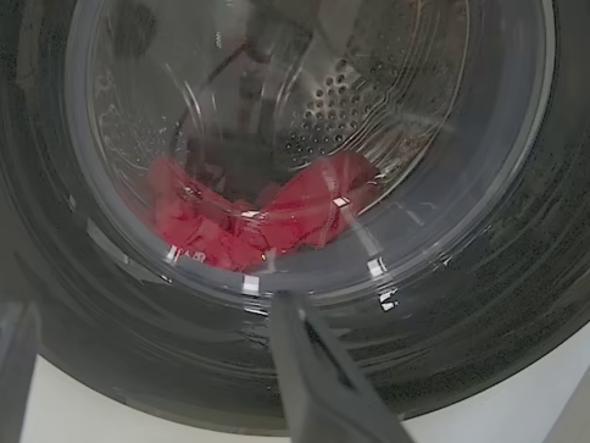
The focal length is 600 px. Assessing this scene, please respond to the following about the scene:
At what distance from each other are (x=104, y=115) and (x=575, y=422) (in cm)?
78.4

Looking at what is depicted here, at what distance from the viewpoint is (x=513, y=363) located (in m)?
0.43

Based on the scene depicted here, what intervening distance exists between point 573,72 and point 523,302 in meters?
0.14

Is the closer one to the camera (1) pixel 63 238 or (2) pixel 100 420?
(1) pixel 63 238

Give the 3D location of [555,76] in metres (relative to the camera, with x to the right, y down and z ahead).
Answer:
(0.144, -0.083, 0.369)

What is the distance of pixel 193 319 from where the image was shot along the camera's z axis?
397 millimetres

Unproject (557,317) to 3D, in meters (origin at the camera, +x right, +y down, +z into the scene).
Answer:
(0.162, 0.060, 0.416)

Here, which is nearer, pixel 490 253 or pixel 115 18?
pixel 115 18

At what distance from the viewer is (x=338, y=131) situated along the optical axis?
450mm

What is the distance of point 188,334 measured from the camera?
39.5 cm

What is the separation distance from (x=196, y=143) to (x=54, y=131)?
107mm

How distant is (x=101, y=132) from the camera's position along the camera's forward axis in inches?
14.16

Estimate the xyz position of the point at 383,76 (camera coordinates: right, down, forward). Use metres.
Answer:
(0.058, -0.099, 0.424)

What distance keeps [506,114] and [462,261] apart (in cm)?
9.8

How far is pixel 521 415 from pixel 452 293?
0.586ft

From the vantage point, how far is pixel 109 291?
1.218ft

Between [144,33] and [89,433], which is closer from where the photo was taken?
[144,33]

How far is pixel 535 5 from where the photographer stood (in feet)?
1.17

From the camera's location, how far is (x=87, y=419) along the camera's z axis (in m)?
0.45

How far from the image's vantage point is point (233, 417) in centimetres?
41.8

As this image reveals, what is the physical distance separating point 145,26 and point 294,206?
187 mm
